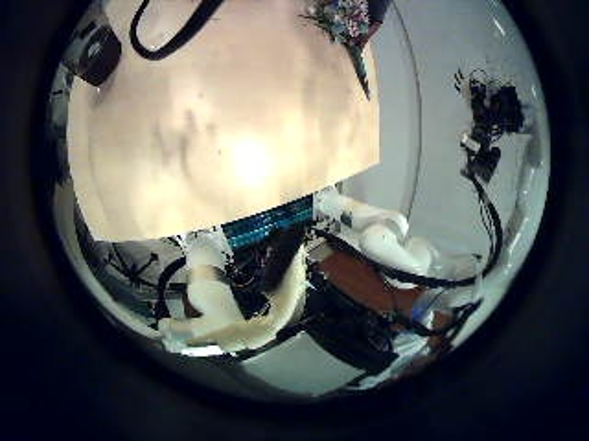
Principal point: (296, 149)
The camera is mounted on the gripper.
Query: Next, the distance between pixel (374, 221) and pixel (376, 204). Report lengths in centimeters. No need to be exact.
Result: Around 109 cm
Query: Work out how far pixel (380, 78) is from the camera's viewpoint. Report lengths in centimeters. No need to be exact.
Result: Around 97 cm
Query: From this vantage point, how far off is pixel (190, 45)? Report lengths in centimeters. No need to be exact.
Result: Around 21 cm
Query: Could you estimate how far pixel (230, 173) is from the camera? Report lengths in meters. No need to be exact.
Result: Around 0.30 m
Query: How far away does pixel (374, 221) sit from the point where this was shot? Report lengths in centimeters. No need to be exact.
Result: Around 32 cm
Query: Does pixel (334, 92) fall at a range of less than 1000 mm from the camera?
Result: Yes
